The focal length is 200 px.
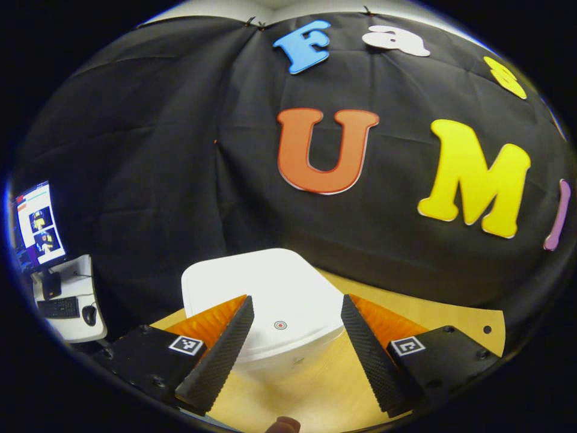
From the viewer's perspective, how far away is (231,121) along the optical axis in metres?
0.622

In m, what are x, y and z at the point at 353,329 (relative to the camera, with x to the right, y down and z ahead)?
(0.042, 0.086, 0.103)

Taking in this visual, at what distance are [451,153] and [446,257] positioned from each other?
301 millimetres

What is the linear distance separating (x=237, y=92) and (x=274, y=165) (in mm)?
400

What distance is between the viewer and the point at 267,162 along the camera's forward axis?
1.903 feet

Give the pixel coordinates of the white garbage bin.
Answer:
[261,307]

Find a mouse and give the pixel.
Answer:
(89, 314)

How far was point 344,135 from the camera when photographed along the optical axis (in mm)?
442

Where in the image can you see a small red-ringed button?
(280, 325)

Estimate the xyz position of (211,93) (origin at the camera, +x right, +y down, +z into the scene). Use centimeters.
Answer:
(-32.2, -56.6, 58.4)

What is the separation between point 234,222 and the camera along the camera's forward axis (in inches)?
28.90

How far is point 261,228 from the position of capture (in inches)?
26.87

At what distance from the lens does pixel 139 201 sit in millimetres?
543

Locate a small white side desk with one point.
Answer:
[74,285]

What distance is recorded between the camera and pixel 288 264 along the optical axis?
277mm

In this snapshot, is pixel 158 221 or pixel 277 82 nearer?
pixel 277 82

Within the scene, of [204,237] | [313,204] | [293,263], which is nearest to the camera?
[293,263]

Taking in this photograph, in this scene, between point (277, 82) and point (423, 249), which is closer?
point (423, 249)

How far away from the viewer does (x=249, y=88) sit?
557 millimetres

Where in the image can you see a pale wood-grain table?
[316, 390]

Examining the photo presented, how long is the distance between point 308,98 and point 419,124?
0.322 metres

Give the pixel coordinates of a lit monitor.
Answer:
(37, 228)

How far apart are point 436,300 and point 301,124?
2.457 feet
